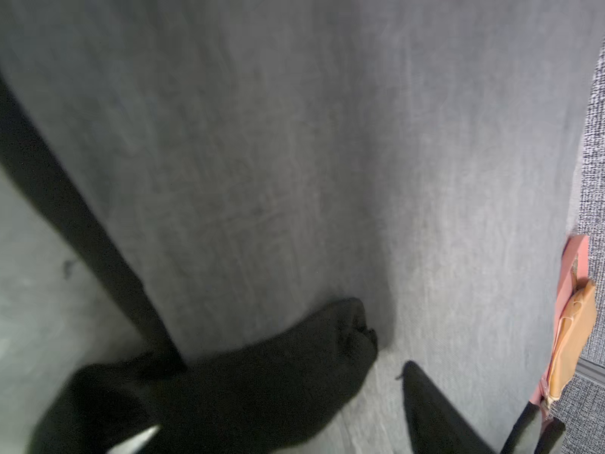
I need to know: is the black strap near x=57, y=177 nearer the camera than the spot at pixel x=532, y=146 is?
Yep
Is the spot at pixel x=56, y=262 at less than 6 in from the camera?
Yep
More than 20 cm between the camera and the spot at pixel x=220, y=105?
Nope
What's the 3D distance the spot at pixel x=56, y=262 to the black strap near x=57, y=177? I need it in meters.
0.021 m
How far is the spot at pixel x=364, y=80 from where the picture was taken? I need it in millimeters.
82 mm
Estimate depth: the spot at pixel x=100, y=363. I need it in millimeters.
75 mm
